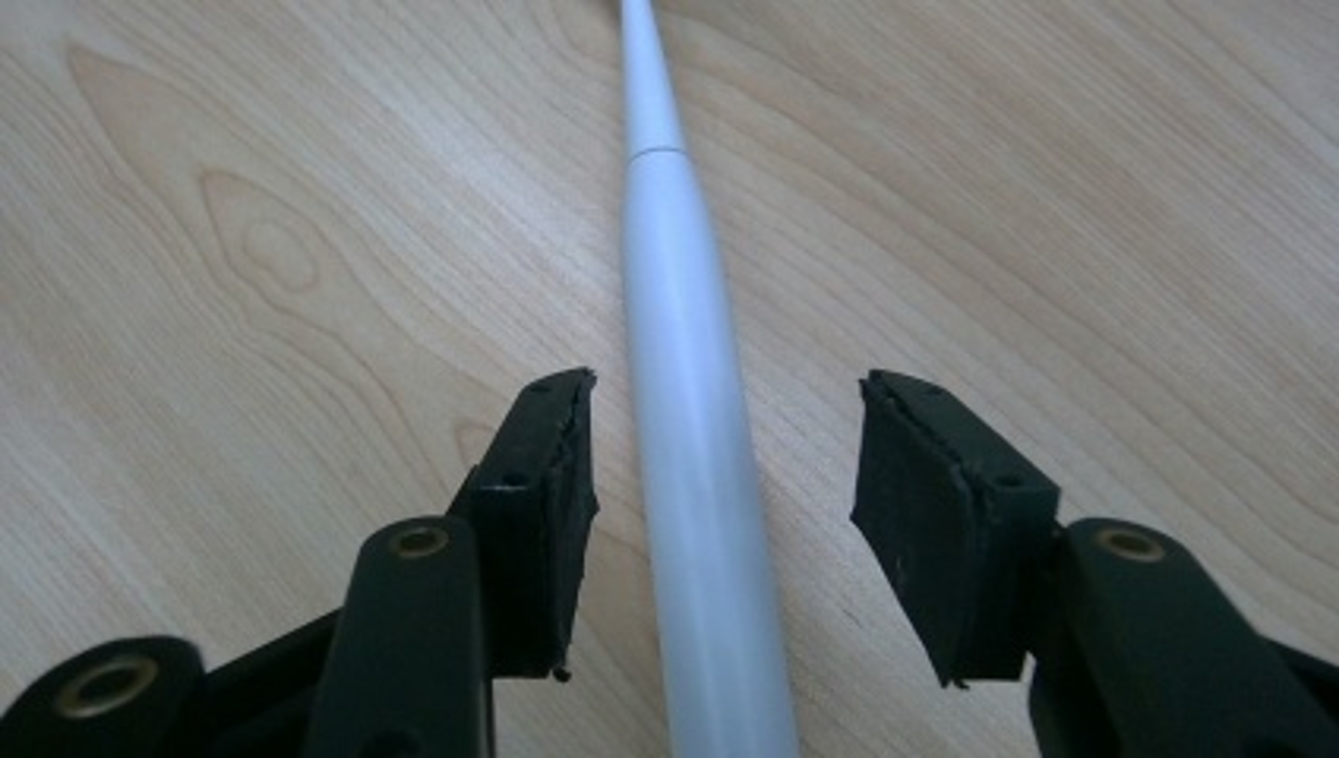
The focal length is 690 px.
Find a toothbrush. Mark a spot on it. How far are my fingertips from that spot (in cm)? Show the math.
Where the fingertips would meet: pixel (722, 418), depth ≈ 11.2 cm
Toothbrush: pixel (721, 652), depth ≈ 13.7 cm
Ahead = object depth - fingertip depth = 13.7 - 11.2 = 2.5 cm
Right of the fingertips ≈ 0.2 cm
Down from the fingertips ≈ 4.8 cm
Distance = √(ahead² + right² + down²) = √(2.5² + 0.2² + 4.8²) = 5.4 cm
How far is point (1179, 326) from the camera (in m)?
0.169
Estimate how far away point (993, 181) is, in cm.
17.8
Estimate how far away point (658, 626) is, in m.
0.154
